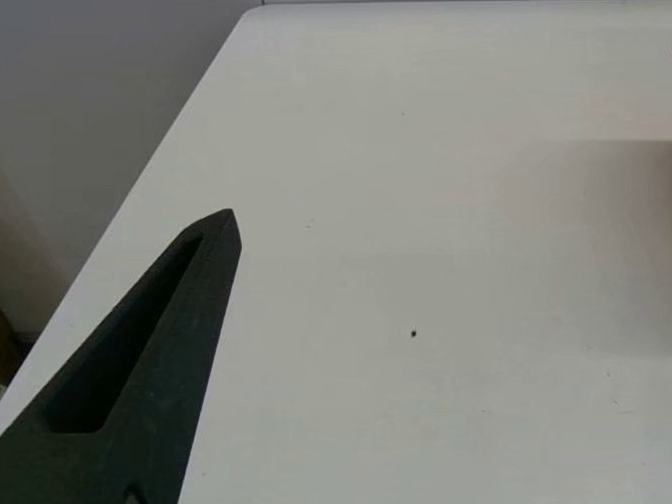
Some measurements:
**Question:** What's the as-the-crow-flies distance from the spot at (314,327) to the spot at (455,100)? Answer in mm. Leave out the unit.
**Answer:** 263

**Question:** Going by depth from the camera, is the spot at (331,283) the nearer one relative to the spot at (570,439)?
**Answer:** No

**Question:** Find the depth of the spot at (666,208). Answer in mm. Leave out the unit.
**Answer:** 414

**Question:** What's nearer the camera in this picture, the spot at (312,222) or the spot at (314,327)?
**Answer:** spot at (314,327)

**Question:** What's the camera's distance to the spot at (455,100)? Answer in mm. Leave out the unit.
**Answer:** 541

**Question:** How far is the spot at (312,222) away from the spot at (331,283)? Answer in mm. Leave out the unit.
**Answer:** 62

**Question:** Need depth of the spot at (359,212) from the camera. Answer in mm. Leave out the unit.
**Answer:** 450

